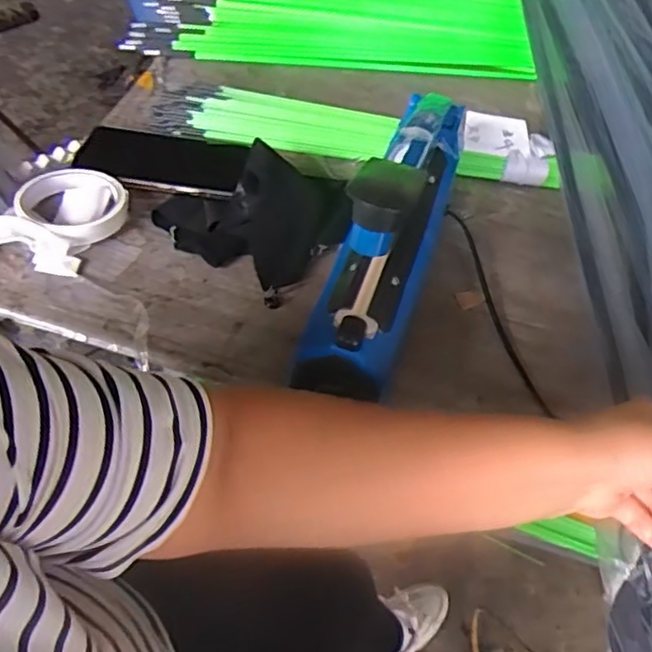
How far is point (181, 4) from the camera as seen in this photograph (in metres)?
0.77

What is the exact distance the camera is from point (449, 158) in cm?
54.9

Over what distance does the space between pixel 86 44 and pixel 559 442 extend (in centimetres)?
225.0

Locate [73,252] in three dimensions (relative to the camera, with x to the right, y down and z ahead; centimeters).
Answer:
(-20.7, -6.1, 52.3)

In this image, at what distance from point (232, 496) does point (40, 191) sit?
36.4 cm

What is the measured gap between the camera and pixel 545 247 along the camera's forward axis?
1.949 feet

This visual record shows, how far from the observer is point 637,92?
0.66 meters

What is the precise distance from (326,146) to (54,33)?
6.302 ft

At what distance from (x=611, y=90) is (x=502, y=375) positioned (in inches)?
14.82

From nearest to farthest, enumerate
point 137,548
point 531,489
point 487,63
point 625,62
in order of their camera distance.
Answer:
point 137,548, point 531,489, point 625,62, point 487,63

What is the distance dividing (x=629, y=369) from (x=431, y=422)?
0.23 meters

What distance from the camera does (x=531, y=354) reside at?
0.52 meters

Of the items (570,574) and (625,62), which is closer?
(625,62)

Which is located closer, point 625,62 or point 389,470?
point 389,470

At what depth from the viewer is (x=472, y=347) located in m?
0.52

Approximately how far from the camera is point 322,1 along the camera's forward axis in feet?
2.66

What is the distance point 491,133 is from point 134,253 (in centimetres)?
37.0

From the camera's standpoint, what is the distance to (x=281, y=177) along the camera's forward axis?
577 mm

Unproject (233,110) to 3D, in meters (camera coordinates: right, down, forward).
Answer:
(-0.091, -0.213, 0.629)

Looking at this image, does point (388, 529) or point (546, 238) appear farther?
point (546, 238)

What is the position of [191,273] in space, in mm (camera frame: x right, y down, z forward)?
(-113, -44, 532)

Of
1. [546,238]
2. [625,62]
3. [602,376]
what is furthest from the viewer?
[625,62]

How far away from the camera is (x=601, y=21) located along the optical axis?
2.501ft
